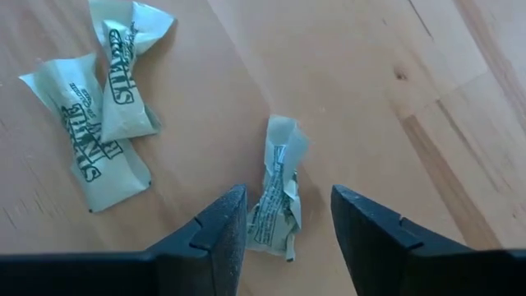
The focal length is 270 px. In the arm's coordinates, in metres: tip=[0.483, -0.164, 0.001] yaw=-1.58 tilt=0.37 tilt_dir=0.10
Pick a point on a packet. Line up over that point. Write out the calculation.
Packet: at (110, 171)
Going straight down, the gripper lands at: (292, 194)
Offset right in the image ~ -0.075 m
Offset up in the image ~ 0.009 m
Image right, in the arm's axes = (cos(yaw), sin(yaw)) = (cos(-1.58), sin(-1.58)) = (-0.009, -1.000)
Image up, in the arm's axes = (-sin(yaw), cos(yaw)) = (1.000, -0.009)
Move = offset right * image right + offset up * image up = -0.075 * (-0.009, -1.000) + 0.009 * (1.000, -0.009) = (0.010, 0.075) m
New position = tip + move = (0.483, -0.164) + (0.010, 0.075) = (0.493, -0.089) m
Length of the move = sqrt(0.010**2 + 0.075**2) = 0.076 m
Lined up before the move (within 0.02 m)? 0.076 >= 0.02, so no
